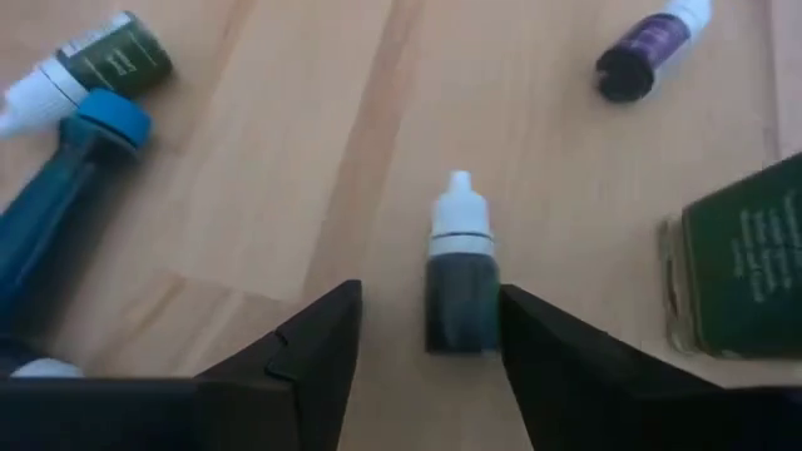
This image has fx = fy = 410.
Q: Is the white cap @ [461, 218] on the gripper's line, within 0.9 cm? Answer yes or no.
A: no
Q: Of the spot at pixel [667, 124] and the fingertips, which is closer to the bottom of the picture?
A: the fingertips
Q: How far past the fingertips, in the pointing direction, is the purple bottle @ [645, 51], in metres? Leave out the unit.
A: 0.03
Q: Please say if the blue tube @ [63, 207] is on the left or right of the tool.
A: left
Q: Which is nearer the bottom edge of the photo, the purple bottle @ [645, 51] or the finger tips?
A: the finger tips
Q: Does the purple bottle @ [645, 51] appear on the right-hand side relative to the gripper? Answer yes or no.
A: yes
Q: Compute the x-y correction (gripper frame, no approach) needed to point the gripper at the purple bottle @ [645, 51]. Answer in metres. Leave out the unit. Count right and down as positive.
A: (0.06, -0.06)
